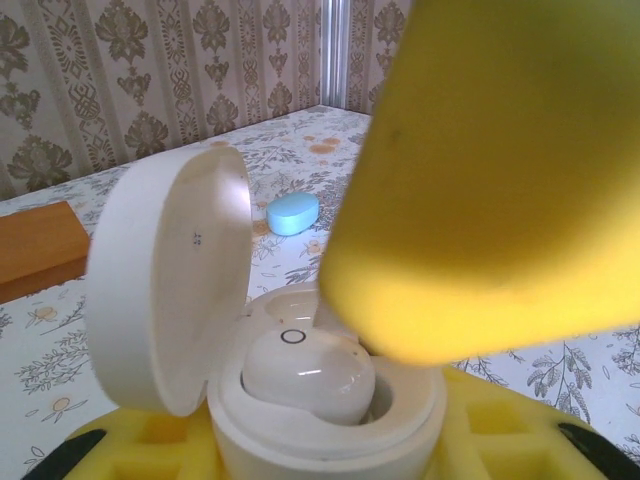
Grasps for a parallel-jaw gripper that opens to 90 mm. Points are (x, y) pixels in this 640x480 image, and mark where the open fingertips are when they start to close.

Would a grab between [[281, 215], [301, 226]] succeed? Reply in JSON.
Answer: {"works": false, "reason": "too_narrow"}

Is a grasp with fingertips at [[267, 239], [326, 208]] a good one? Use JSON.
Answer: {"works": true}

